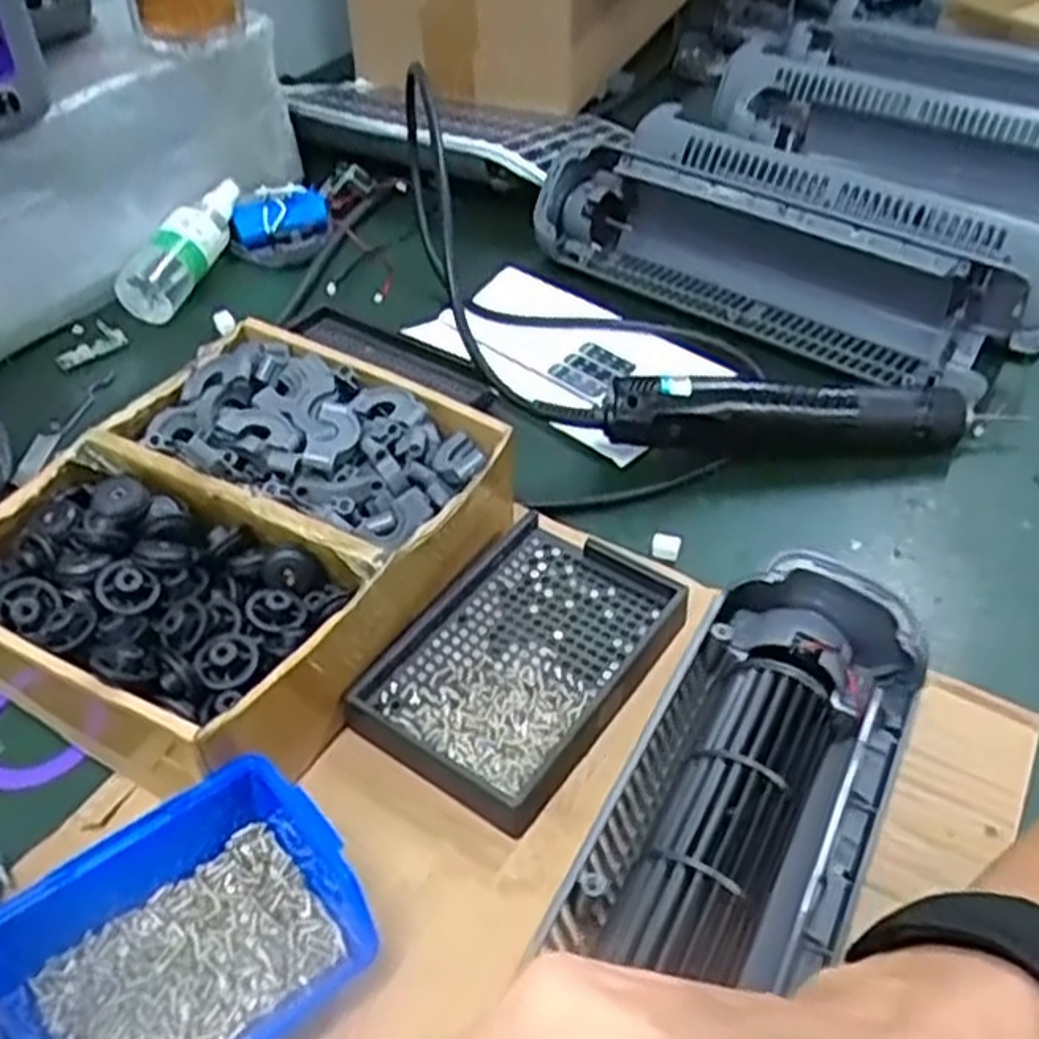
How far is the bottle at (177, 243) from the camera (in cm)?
68.4
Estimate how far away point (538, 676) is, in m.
0.427
